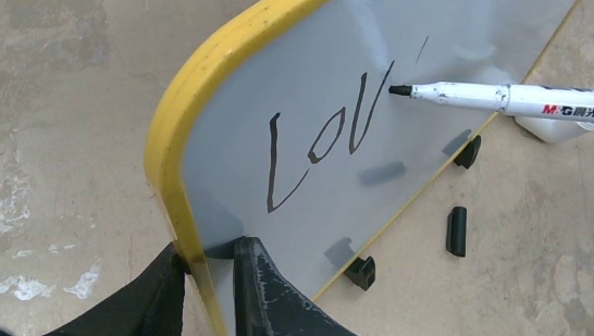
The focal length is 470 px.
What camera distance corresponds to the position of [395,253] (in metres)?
0.389

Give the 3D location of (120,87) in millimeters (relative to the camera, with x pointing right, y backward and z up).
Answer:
(-137, -348, 62)

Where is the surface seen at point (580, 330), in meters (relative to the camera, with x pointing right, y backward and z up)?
(0.242, -0.430, -0.140)

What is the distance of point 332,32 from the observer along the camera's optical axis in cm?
10.6

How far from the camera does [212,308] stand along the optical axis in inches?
6.21

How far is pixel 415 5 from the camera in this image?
0.430 ft

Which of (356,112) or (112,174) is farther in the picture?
(112,174)

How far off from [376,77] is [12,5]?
32.5cm

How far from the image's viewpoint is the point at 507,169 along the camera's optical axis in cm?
45.2

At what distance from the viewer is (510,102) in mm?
156

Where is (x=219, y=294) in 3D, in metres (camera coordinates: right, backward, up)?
(-0.026, -0.152, -0.042)

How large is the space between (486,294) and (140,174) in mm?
299

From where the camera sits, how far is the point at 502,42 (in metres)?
0.234

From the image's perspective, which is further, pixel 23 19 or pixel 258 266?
pixel 23 19

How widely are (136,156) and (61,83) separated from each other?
80 millimetres

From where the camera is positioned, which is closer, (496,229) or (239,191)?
(239,191)

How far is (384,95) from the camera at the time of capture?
0.159 metres

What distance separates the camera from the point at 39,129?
31.9 centimetres

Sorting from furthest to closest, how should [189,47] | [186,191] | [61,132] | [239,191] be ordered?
[189,47], [61,132], [239,191], [186,191]

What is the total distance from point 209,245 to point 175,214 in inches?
1.00

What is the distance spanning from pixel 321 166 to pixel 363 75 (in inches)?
1.39

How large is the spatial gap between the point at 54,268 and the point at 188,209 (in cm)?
24.5

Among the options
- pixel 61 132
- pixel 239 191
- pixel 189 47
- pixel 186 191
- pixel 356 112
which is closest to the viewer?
pixel 186 191
